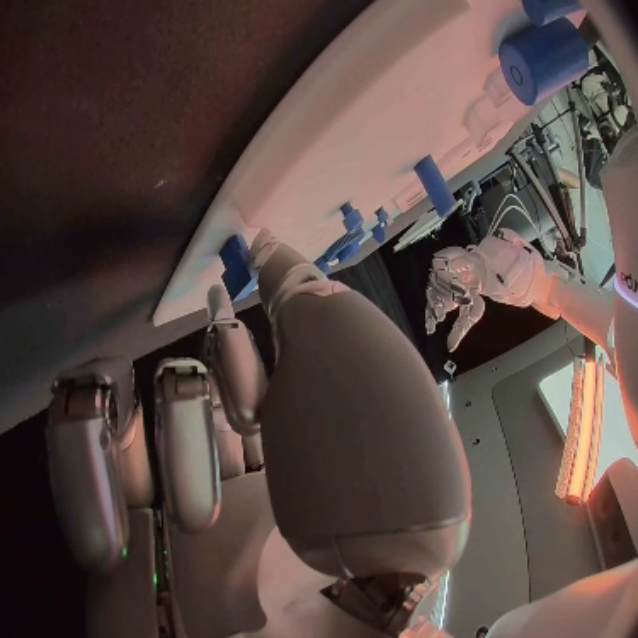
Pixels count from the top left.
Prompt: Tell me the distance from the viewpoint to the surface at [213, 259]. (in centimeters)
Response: 13.1cm

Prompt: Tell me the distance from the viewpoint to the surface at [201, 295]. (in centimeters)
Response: 17.5cm

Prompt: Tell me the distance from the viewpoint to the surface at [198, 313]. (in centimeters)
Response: 21.5cm

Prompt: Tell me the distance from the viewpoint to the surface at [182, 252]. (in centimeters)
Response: 10.8cm

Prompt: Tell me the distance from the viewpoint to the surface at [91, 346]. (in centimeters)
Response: 10.3cm

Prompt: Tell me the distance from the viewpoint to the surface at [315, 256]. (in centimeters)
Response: 29.0cm

